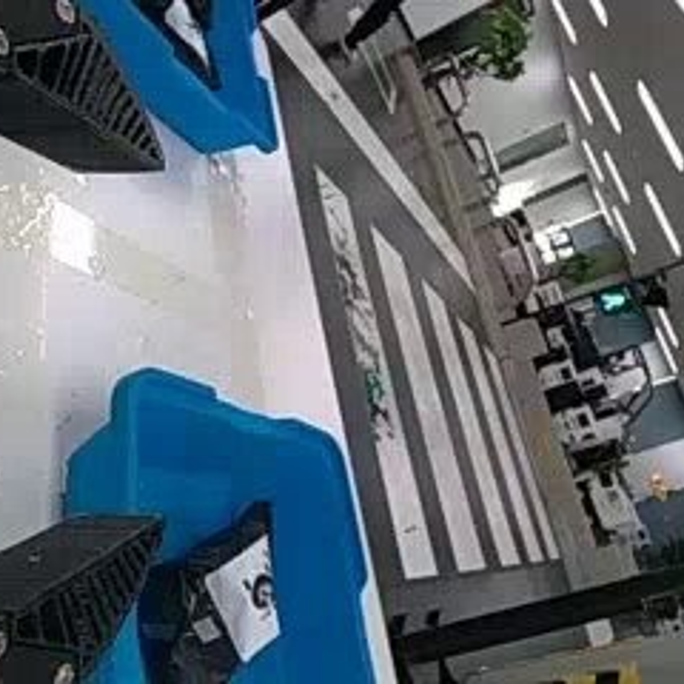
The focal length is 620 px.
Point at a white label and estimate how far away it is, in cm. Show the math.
Location: (243, 579)
Endpoints: (235, 560), (271, 638)
Apparent span = sqrt((271 - 235)^2 + (638 - 560)^2) = 86 px
Actual span: about 5.4 cm
Depth = focal length * actual span / apparent span = 620 * 5.4 / 86 = 38.9 cm
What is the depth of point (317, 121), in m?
3.937
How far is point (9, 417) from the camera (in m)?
0.337
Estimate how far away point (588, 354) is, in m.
9.405
